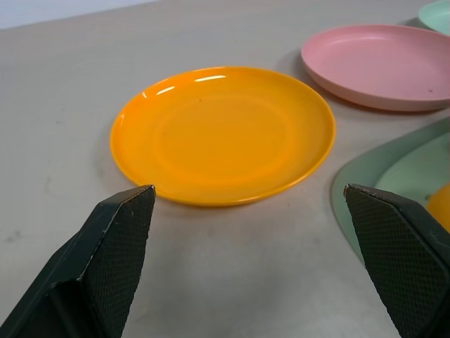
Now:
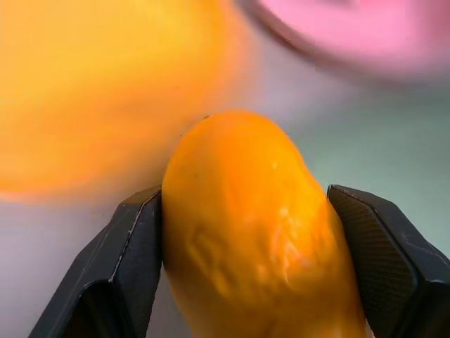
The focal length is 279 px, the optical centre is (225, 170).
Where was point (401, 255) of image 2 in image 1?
on the gripper
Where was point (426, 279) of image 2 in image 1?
on the gripper
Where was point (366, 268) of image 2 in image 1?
on the gripper
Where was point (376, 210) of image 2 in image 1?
on the gripper
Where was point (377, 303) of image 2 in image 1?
on the gripper
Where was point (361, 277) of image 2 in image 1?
on the gripper
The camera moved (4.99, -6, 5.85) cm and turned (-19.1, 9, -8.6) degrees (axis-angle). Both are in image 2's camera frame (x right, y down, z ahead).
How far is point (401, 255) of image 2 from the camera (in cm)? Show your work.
Match in image 1: it moves with the camera, so can't triangulate
Estimated depth ≈ 6.0 cm
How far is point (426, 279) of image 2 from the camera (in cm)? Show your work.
Match in image 1: it moves with the camera, so can't triangulate
Estimated depth ≈ 5.6 cm
